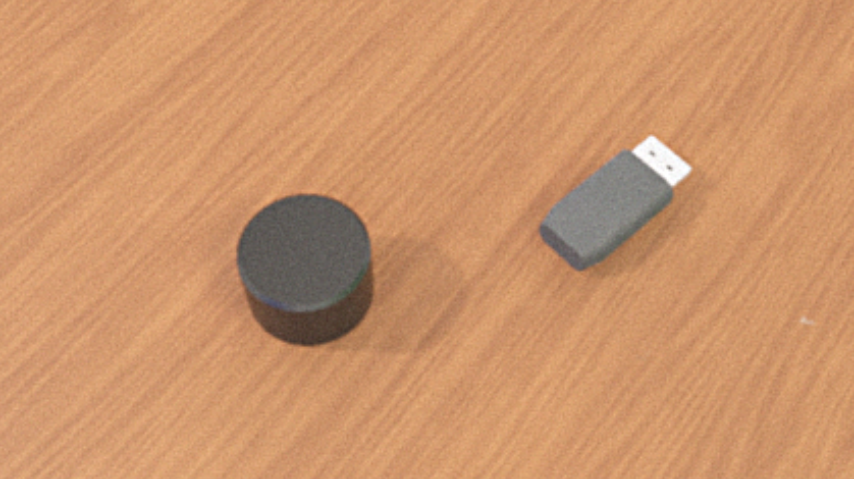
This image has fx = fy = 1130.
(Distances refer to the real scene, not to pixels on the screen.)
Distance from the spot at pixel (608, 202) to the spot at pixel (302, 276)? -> 0.08 meters
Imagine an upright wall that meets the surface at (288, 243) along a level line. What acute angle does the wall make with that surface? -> 90°
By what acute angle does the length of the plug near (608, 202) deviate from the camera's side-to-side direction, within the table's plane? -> 42°
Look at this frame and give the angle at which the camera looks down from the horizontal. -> 60°
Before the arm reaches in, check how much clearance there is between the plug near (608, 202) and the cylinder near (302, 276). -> 0.04 meters
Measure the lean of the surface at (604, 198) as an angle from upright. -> 90°
